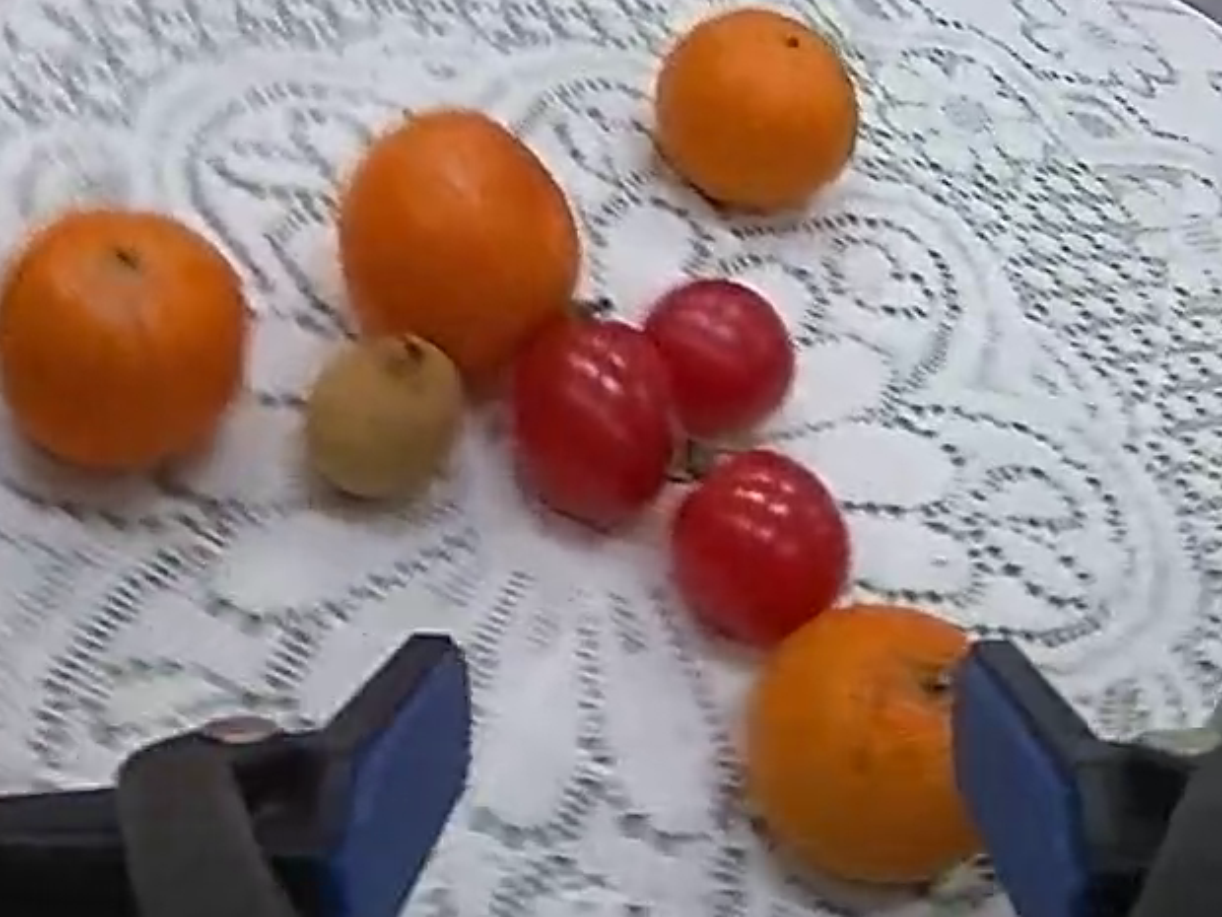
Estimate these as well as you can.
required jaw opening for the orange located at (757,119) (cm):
4.4
